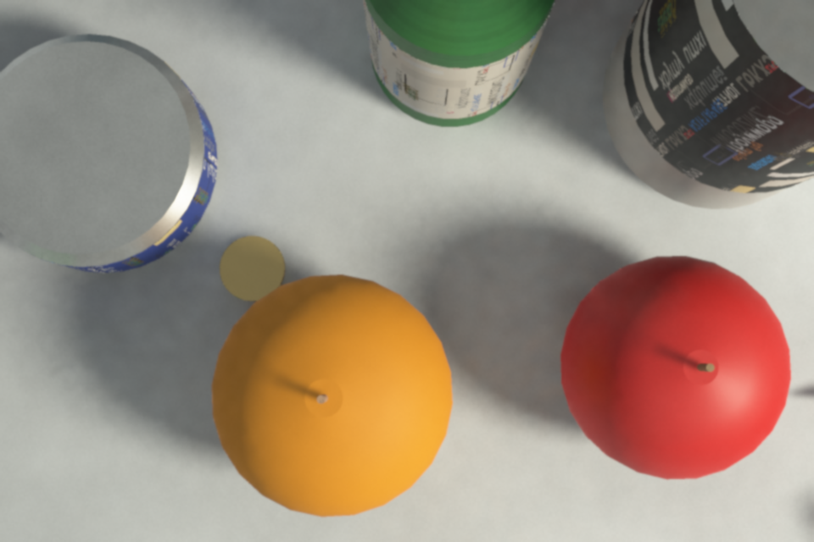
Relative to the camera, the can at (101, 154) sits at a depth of 371 mm.
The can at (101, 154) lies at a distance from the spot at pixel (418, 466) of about 157 mm.
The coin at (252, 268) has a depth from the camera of 400 mm.
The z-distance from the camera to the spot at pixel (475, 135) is 407 mm.
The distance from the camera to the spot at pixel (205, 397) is 398 mm.
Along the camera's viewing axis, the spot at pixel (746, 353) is 330 mm out.
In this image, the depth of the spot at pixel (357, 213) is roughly 404 mm.
